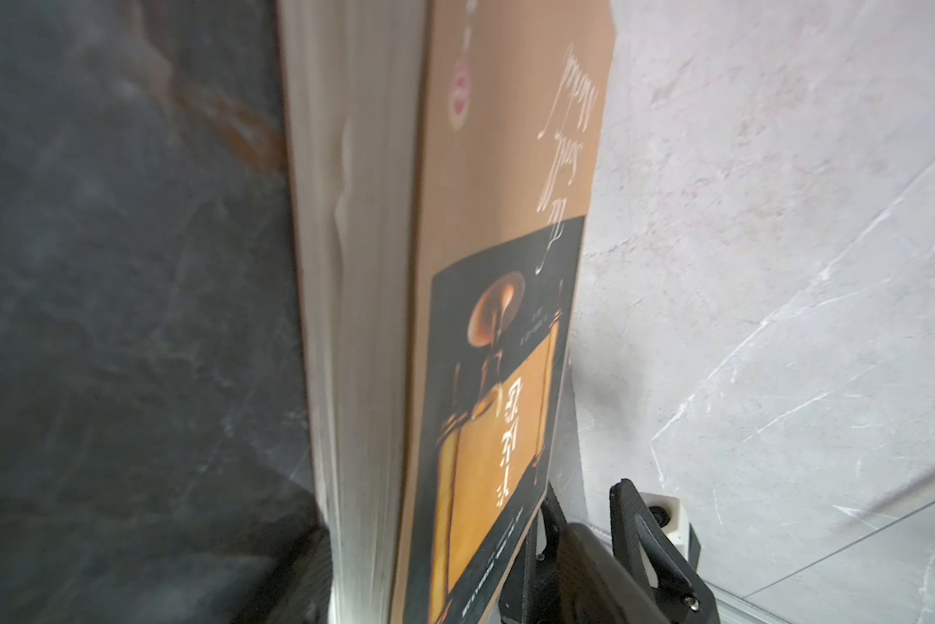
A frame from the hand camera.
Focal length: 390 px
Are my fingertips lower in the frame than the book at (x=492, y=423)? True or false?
True
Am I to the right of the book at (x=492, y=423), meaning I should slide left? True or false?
False
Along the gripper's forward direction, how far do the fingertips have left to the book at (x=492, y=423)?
Approx. 3.6 centimetres
